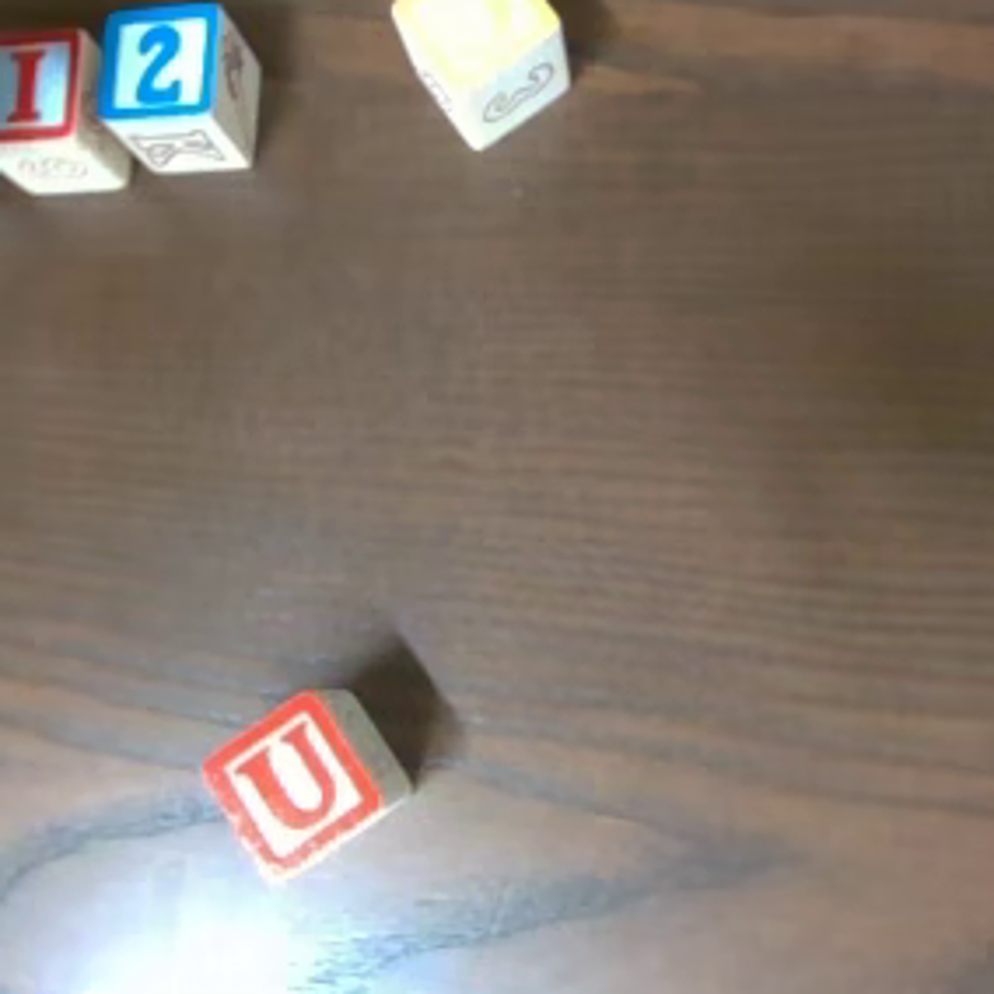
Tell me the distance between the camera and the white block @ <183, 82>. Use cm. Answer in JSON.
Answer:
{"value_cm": 26.9}
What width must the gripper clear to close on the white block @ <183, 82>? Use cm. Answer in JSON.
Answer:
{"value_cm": 3.9}
